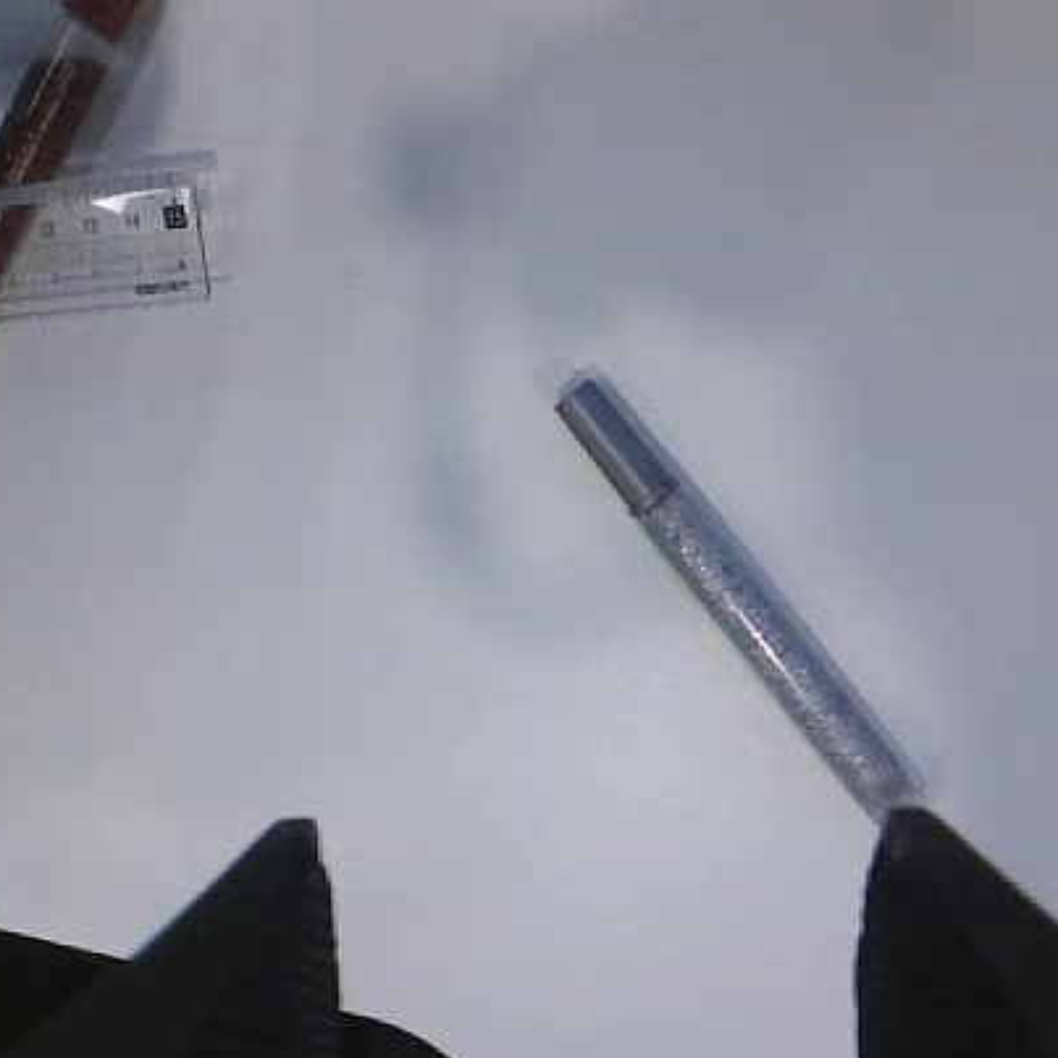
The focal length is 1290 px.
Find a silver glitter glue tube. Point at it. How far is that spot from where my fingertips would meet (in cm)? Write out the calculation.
Where the fingertips would meet: pixel (588, 852), depth ~ 12.1 cm
Silver glitter glue tube: pixel (686, 526), depth ~ 30.0 cm
Ahead = object depth - fingertip depth = 30.0 - 12.1 = 17.9 cm
Right of the fingertips ~ 2.1 cm
Down from the fingertips ~ -3.8 cm
Distance = sqrt(ahead**2 + right**2 + down**2) = sqrt(17.9**2 + 2.1**2 + (-3.8)**2) = 18.4 cm
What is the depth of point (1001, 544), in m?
0.305
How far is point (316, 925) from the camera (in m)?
0.111
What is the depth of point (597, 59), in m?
0.294
